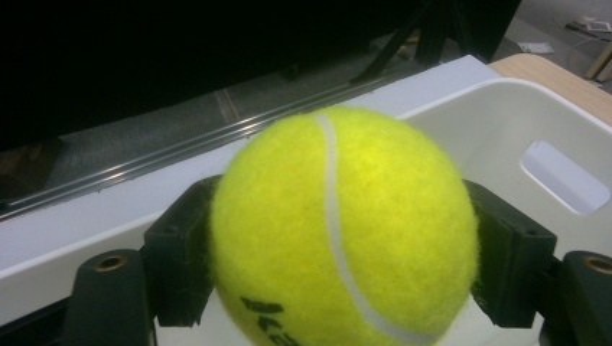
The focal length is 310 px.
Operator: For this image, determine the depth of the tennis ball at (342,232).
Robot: That's 2.3 in.
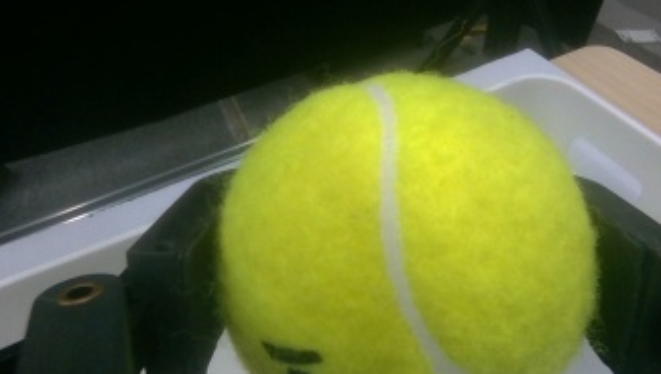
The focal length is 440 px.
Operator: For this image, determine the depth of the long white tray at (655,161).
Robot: That's 6.8 in.
